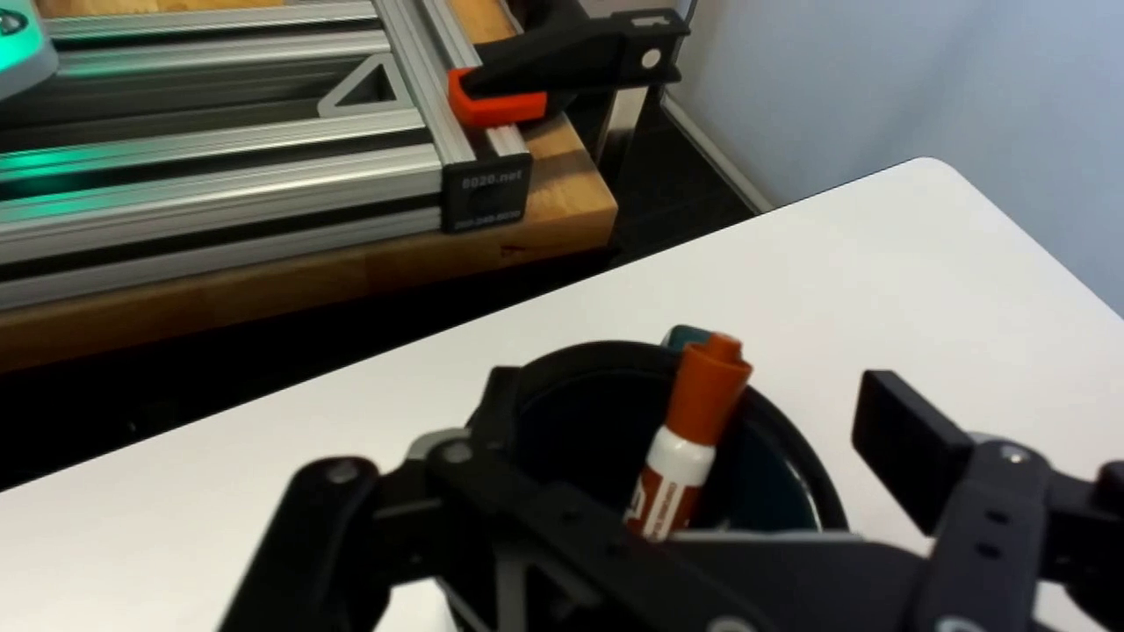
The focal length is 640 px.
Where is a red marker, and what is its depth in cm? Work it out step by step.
Pixel: (712, 376)
Opposite edges: (663, 426), (715, 448)
Apparent span = sqrt((715 - 663)^2 + (448 - 426)^2) = 56 px
Actual span: about 1.5 cm
Distance from the camera = focal length * actual span / apparent span = 640 * 1.5 / 56 = 17.1 cm
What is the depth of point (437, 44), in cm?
29.4
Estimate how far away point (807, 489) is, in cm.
16.8
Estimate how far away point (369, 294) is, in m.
0.289
